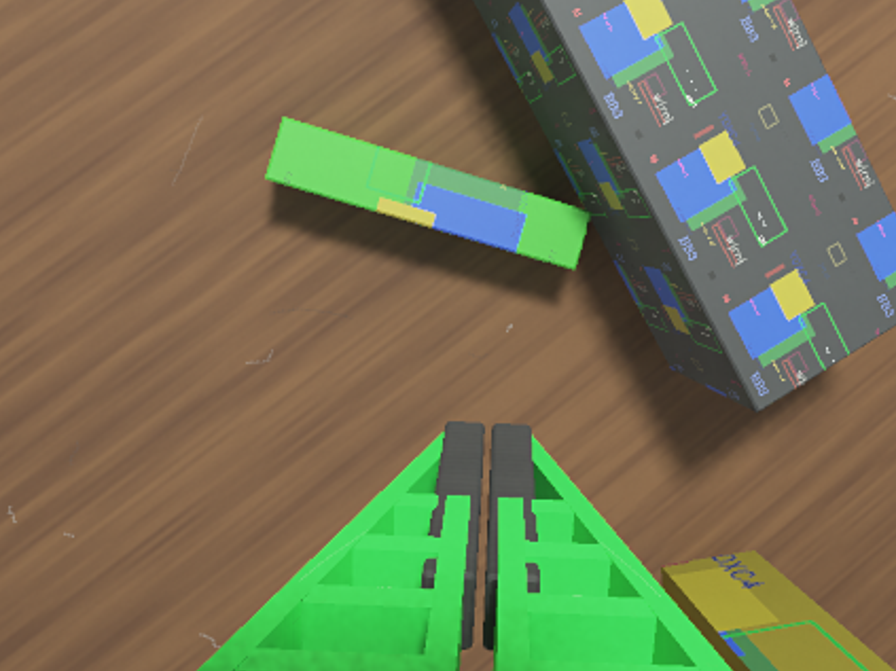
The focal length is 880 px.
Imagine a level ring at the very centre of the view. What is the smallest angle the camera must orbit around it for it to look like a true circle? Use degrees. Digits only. 10
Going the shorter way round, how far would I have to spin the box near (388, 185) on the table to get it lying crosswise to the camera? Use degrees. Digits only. 16
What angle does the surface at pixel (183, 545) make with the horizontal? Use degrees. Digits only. 0
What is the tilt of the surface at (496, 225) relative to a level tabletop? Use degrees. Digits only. 0
